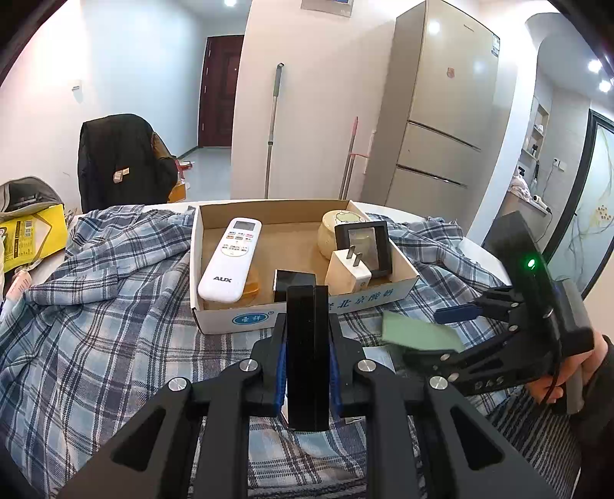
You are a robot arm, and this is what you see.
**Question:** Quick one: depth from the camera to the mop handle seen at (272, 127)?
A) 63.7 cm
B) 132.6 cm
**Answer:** B

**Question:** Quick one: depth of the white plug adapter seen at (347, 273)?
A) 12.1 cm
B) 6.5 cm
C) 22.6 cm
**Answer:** C

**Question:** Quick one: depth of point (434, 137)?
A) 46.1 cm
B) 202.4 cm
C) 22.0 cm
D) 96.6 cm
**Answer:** D

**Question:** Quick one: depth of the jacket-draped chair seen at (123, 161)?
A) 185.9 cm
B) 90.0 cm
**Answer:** B

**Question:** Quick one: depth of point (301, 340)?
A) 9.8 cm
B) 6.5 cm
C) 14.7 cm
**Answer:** A

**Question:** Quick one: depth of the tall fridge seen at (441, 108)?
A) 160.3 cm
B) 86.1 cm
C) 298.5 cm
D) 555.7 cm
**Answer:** B

